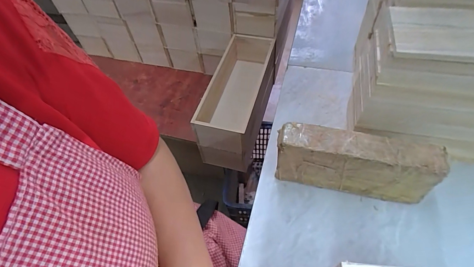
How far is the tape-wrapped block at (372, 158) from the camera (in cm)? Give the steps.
Endpoints: (276, 144), (448, 173)
True size ≈ 25.6 cm
Size in pixels = √((448 − 276)² + (173 − 144)²) = 174 px
Focal length ≈ 270 px
Depth = focal length × true size ÷ size in pixels = 270 × 25.6 ÷ 174 = 39.7 cm
